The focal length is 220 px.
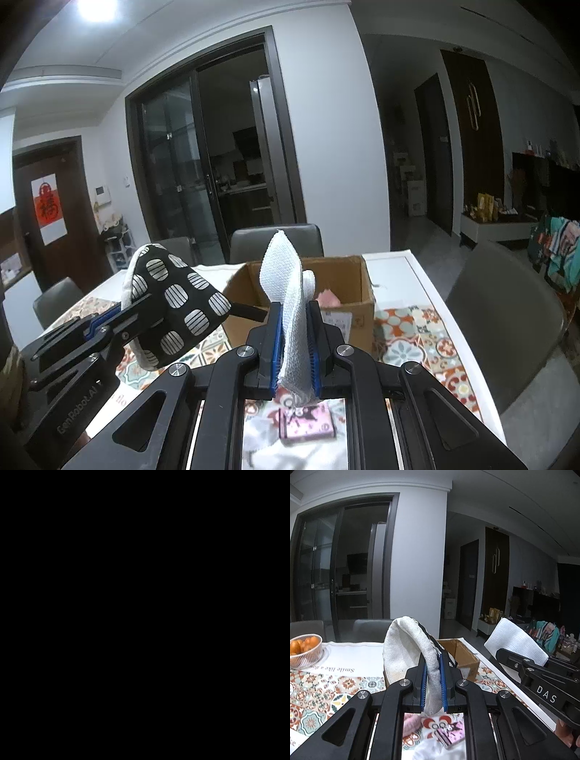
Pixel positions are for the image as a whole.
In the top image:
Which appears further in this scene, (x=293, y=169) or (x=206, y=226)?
(x=206, y=226)

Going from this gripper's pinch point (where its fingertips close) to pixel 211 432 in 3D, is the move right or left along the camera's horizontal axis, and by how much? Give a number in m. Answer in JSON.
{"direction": "left", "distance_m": 0.022}

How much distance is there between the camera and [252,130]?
327.3 cm

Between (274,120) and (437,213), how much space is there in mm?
2617

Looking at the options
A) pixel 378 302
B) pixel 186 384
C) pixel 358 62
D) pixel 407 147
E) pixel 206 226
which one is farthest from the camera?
pixel 407 147

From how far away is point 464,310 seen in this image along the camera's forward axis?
405mm

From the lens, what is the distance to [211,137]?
338.9 centimetres

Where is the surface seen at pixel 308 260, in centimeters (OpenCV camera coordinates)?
(2.8, 2.2, 41.1)

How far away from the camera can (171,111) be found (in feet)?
4.79

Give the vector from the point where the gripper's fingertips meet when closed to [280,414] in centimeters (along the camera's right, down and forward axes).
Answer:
(-1.9, 18.9, 11.5)

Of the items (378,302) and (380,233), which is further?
(380,233)

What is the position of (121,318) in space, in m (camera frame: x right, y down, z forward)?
(-0.096, 0.038, 0.094)

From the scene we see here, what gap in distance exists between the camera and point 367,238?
1518mm

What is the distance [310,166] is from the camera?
1392mm

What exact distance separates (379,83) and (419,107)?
2.510 feet

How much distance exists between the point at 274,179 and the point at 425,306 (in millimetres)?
1488

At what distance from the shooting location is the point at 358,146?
1.28 m

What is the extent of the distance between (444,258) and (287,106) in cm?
198.9

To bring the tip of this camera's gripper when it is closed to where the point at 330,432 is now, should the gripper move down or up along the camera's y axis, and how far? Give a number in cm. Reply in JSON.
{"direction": "down", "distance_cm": 19.6}

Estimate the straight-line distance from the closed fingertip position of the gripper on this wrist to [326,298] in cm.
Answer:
28.7

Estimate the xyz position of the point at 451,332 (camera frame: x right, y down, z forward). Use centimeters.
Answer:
(30.6, 16.2, 32.9)

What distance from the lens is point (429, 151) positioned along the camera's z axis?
2589 millimetres

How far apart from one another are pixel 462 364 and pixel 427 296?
216mm

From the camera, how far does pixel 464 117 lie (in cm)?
149.9

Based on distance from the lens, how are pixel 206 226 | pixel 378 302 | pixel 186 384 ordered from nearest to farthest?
1. pixel 186 384
2. pixel 378 302
3. pixel 206 226

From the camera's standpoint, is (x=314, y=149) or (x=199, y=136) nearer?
(x=314, y=149)

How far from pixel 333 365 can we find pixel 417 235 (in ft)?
9.70
